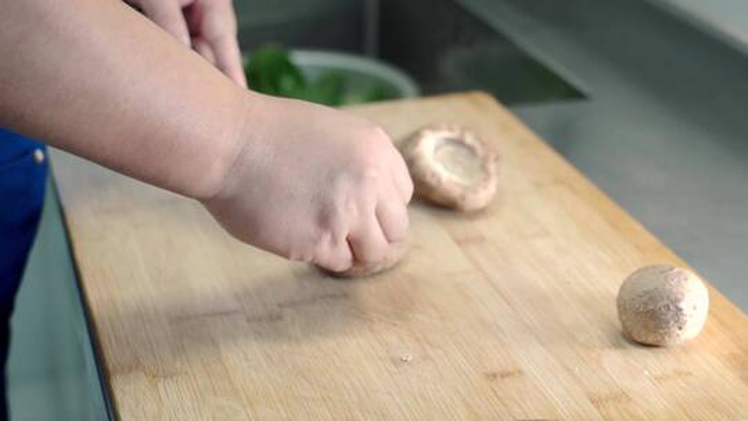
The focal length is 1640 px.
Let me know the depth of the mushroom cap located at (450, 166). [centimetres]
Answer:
80.9 cm
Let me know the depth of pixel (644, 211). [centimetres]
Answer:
83.5 cm
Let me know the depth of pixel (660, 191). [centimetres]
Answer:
85.6 cm
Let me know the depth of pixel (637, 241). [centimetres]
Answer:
76.6 cm
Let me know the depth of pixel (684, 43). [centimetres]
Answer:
95.0 cm
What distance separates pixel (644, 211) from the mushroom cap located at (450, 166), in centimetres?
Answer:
10.6 cm
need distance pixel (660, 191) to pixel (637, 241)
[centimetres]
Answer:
9.7 cm
